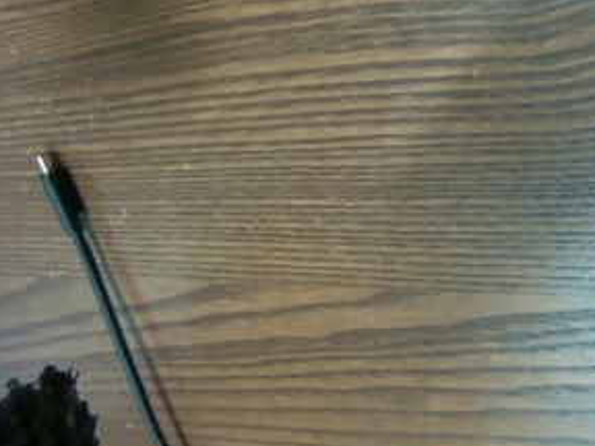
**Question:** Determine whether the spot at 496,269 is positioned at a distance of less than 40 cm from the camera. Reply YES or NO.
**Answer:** YES

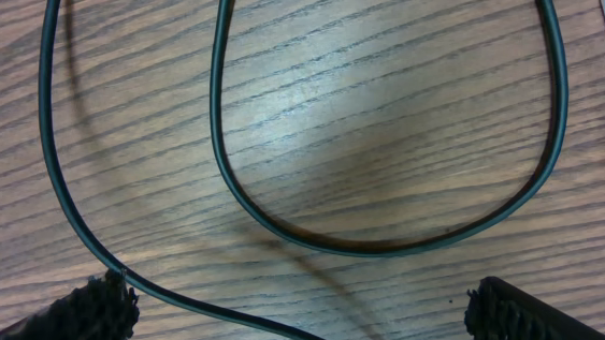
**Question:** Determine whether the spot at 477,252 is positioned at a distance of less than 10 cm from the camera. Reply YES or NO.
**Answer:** NO

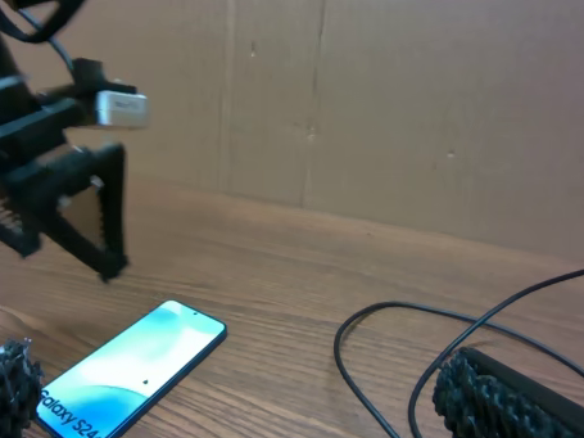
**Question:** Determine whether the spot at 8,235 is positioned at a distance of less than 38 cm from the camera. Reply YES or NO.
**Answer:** YES

